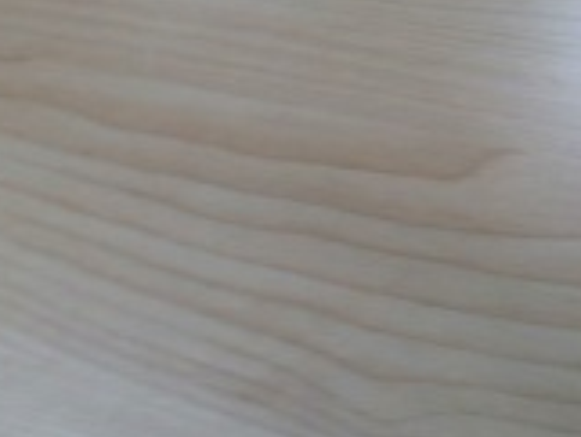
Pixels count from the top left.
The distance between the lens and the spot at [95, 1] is 23.9 centimetres.
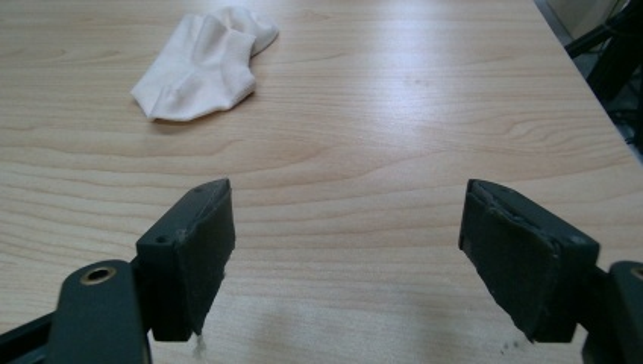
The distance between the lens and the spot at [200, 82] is 21.7 centimetres.
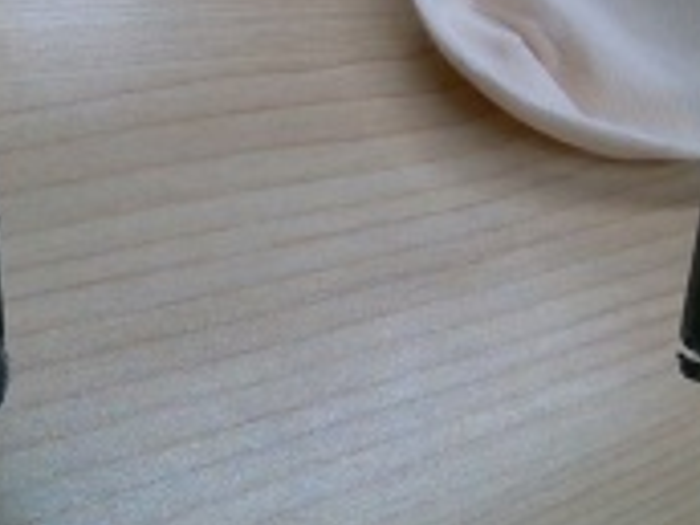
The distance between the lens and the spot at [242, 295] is 13.9 centimetres.
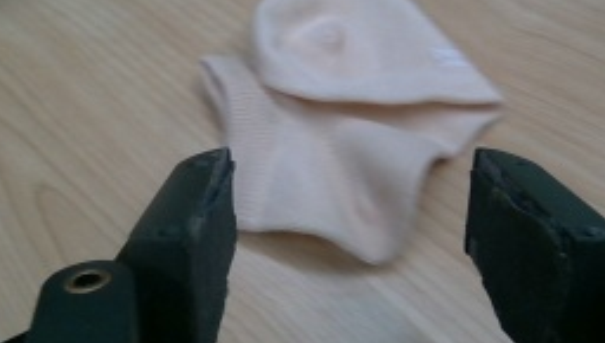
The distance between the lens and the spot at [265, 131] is 18.1 centimetres.
